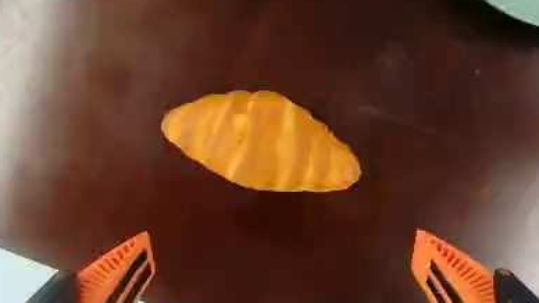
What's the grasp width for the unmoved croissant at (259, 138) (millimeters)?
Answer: Around 65 mm.
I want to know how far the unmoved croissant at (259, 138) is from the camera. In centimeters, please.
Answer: Around 21.6 cm.
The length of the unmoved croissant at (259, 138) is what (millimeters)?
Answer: Around 128 mm.
